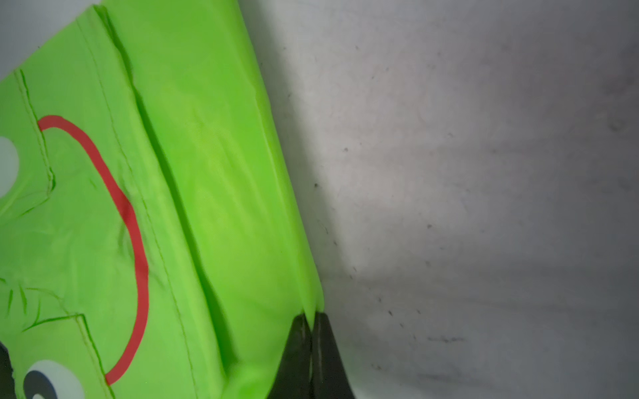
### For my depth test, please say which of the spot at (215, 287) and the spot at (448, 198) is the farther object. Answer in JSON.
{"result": "spot at (215, 287)"}

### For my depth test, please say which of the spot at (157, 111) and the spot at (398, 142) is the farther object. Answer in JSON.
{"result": "spot at (157, 111)"}

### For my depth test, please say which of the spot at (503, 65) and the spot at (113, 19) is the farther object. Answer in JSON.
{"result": "spot at (113, 19)"}

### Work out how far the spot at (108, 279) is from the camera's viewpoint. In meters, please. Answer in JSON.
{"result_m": 0.131}

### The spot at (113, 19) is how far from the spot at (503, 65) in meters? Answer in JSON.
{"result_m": 0.187}

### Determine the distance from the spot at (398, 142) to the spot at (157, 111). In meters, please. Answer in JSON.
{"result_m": 0.118}

